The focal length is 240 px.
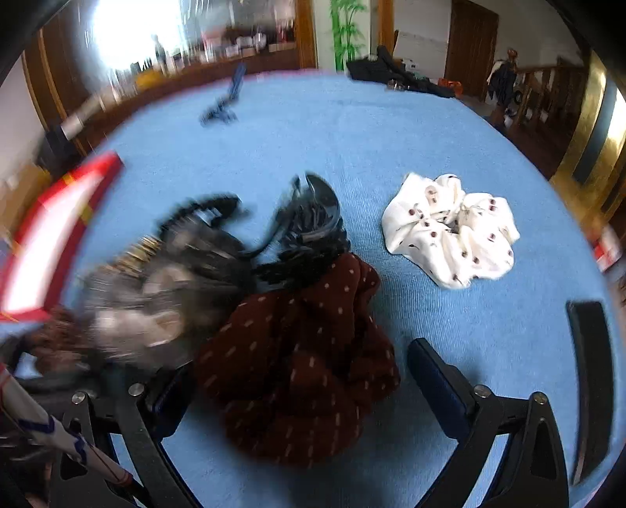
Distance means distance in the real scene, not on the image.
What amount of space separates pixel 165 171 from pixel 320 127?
0.662ft

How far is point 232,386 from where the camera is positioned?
0.086 meters

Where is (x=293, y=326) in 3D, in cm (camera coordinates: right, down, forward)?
(-0.7, 2.4, 10.0)

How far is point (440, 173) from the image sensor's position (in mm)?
202

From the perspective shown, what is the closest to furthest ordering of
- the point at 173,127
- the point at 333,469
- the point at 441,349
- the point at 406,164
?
the point at 333,469, the point at 441,349, the point at 406,164, the point at 173,127

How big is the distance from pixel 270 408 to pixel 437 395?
6.9 cm

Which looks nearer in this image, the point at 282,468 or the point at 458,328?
the point at 282,468

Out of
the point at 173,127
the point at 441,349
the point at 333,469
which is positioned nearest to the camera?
the point at 333,469

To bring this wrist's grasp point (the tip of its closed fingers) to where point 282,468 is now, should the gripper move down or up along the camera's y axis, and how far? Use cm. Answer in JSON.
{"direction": "down", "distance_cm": 6.2}

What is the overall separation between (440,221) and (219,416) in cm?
16.8

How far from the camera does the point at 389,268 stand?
0.147 m

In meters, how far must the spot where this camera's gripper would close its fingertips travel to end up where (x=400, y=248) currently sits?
0.072

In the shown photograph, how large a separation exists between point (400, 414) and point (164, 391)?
0.354 feet

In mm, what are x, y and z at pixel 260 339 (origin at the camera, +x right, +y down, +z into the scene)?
(-19, 28, 91)

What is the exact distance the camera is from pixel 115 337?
7.1cm

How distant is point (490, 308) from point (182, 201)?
270 millimetres

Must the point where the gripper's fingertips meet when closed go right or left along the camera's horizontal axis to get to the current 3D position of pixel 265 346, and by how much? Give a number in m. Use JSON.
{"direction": "left", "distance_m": 0.018}

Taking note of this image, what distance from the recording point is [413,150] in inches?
8.95

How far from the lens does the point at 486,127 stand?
11.34 inches

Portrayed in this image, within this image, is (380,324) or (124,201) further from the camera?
(124,201)

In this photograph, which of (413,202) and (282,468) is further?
(413,202)

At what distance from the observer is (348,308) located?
10.1cm

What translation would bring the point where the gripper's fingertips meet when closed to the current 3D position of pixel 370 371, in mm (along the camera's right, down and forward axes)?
(25, 7, -36)

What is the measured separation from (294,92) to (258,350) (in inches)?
18.37

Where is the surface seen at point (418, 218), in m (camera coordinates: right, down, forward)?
(0.062, -0.029, 0.124)

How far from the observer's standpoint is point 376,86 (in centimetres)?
39.1

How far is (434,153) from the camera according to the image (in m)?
0.224
